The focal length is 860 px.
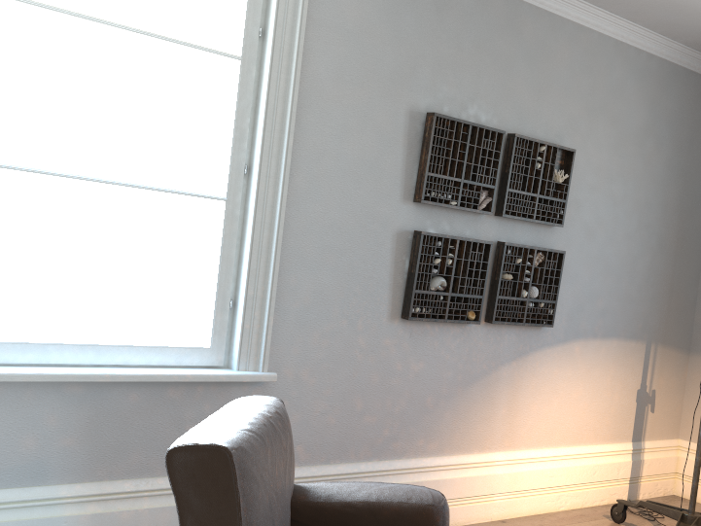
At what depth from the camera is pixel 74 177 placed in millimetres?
3129

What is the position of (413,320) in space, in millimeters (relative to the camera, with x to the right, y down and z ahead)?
(293, 266, 3978)

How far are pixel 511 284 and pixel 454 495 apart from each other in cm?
110

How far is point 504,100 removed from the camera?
429 cm

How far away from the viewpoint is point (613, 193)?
15.9 ft

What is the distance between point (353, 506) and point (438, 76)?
212 centimetres

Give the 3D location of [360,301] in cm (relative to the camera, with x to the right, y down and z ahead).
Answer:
(4, 17, 386)

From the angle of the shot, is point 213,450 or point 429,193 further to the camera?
point 429,193

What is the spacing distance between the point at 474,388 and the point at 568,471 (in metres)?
0.90

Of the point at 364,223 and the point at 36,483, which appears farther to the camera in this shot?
the point at 364,223

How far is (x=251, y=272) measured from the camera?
351 cm

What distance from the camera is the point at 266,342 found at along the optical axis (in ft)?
11.6

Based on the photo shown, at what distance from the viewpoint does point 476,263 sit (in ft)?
13.8

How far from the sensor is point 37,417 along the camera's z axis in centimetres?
307

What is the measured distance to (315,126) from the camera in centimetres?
366

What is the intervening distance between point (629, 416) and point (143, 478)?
3070mm

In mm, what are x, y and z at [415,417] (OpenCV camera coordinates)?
(313, 743, 4110)

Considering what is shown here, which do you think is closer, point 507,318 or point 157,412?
point 157,412

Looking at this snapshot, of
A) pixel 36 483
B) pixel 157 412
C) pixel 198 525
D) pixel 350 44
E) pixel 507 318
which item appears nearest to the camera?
pixel 198 525

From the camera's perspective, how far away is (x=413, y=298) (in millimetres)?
3961

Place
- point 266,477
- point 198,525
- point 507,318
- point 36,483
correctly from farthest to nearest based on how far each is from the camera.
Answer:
point 507,318, point 36,483, point 266,477, point 198,525

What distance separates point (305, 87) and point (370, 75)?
345 mm

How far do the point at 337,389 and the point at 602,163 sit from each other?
2.07 meters
